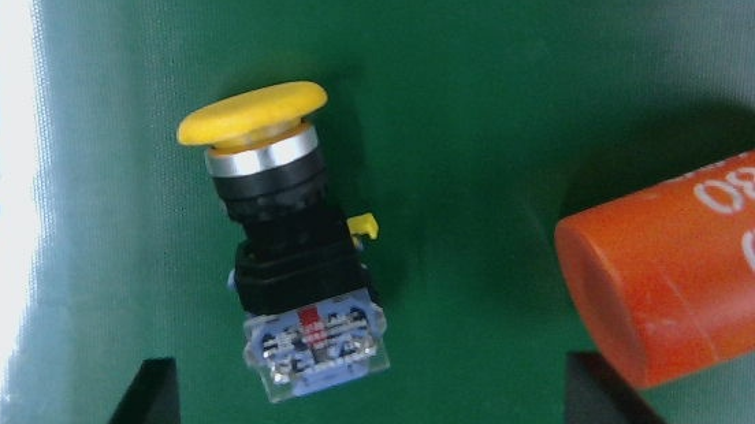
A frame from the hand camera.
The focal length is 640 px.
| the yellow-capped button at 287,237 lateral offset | Left by 0.8 in |
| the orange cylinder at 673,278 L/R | Right |
